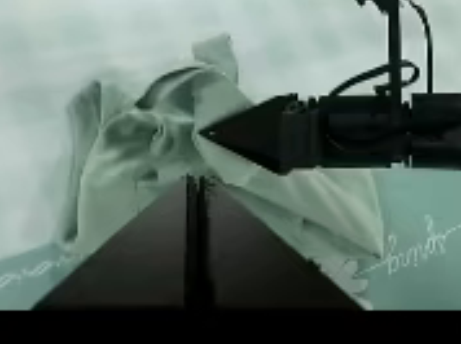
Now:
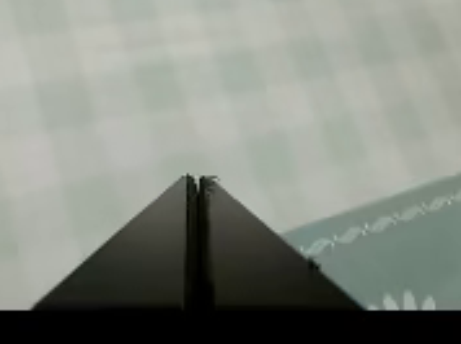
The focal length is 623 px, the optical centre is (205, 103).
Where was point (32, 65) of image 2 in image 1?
[10, 77]
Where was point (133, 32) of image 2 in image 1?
[89, 49]
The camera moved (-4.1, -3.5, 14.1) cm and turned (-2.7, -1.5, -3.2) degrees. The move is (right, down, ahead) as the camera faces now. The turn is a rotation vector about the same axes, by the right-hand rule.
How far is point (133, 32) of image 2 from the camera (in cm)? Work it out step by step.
Match in image 1: (89, 49)
Lens distortion: small
With the camera's turn undone = (89, 49) rotated by (2.7, 1.5, 3.2) degrees = (109, 14)
Disparity in x = 109 - 133 = -24 px
Pixels from centre = 109 - 205 = -96 px
Depth = (focal length × move right - pixels from centre × move ahead) / disparity = (623 × (-4.1) - (-96) × 14.1) / (-24) = (-2554.3 - (-1353.6)) / (-24) = -1200.7 / (-24) = 50.0 cm
